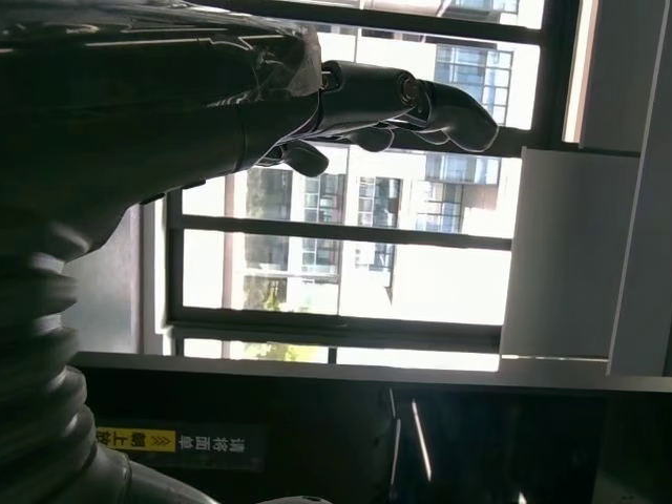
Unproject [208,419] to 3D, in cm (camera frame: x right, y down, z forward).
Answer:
(-11.4, 15.1, 41.8)

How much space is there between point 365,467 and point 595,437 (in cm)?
21.1

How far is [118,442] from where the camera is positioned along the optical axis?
0.43 meters

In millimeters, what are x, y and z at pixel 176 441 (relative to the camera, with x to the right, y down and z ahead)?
(-143, 173, 424)

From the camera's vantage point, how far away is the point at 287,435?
1.358 feet

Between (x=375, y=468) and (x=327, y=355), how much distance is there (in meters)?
2.12

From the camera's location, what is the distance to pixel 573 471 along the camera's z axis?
394 millimetres

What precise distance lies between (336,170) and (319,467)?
212.1 centimetres

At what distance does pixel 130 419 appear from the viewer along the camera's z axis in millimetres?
425

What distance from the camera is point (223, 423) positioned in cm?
41.8

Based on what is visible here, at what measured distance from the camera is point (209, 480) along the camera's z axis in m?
0.43

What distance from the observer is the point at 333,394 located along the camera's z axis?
40.5 centimetres

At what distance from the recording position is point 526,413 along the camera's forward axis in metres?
0.39

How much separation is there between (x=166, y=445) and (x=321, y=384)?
155 mm

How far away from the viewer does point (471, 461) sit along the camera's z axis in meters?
0.40

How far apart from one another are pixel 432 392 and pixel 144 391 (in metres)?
0.26

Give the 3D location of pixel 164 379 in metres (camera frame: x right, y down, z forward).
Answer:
(-0.151, 0.114, 0.417)

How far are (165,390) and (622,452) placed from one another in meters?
0.42
